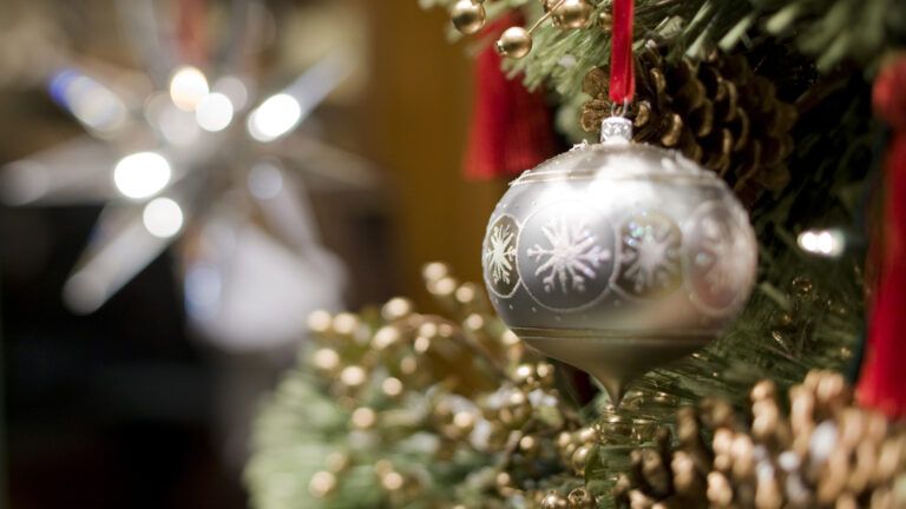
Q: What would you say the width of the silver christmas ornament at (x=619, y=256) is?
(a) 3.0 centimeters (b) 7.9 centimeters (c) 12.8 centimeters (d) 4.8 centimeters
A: b
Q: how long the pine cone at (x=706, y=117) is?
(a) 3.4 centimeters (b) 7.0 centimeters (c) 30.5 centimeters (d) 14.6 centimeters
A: b
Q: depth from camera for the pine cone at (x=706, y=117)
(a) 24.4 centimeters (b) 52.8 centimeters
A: b
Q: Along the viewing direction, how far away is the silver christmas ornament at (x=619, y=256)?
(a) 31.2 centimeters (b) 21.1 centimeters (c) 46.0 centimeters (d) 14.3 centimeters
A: c
